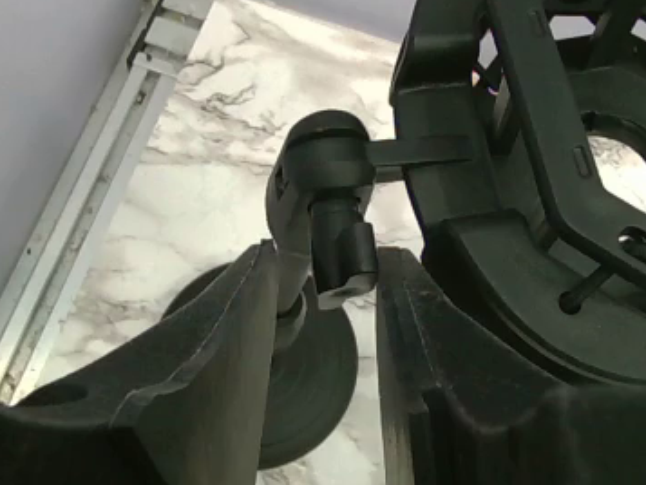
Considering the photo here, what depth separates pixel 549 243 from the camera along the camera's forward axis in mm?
123

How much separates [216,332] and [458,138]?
0.063 metres

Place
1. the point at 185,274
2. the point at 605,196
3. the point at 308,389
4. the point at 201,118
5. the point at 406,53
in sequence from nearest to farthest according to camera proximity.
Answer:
the point at 605,196 → the point at 406,53 → the point at 308,389 → the point at 185,274 → the point at 201,118

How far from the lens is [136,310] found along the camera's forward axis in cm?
39.6

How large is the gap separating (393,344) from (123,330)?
319mm

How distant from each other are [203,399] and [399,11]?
0.408 meters

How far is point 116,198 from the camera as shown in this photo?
42.3 cm

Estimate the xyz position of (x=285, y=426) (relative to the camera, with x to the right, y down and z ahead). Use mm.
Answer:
(-19, 93, 373)

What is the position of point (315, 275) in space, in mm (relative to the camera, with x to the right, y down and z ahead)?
(-1, 6, 133)

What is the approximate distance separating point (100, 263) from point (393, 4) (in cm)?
23.9

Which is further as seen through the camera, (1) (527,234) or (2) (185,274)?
(2) (185,274)

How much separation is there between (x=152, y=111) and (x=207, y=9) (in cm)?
8.4

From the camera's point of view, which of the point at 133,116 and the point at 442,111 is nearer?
the point at 442,111

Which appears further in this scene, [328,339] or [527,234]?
[328,339]

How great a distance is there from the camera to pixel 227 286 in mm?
119

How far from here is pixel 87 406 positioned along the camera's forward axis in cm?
7.3

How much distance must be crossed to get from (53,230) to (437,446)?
1.350ft

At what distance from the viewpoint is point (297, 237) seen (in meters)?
0.151

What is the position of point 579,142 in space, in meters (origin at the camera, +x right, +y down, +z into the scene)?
(0.043, -0.017, 0.116)

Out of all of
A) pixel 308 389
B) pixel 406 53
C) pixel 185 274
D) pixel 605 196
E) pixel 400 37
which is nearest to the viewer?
pixel 605 196

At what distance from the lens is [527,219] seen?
0.414 ft

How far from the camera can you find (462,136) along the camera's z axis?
13.5 centimetres

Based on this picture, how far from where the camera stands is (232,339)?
0.322 ft
